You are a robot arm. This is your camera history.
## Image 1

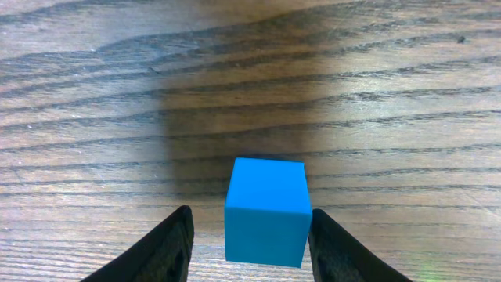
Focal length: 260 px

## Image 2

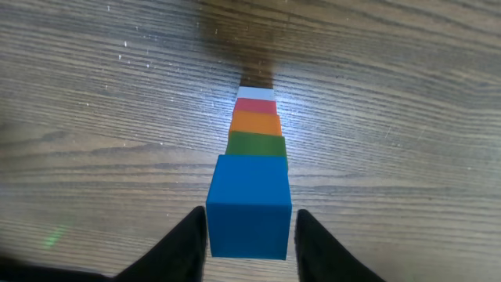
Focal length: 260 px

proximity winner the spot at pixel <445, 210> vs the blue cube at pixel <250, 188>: The blue cube at pixel <250, 188>
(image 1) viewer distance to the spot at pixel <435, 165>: 92 millimetres
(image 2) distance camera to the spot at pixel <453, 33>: 168 millimetres
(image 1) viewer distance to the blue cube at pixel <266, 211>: 75 millimetres
